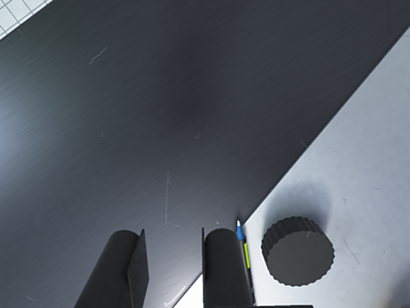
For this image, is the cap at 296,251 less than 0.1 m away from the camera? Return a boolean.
false
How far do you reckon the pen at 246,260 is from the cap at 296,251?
0.041 m
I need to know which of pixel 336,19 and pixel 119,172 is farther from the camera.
pixel 119,172
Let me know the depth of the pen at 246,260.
0.219 m
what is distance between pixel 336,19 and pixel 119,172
0.179 m
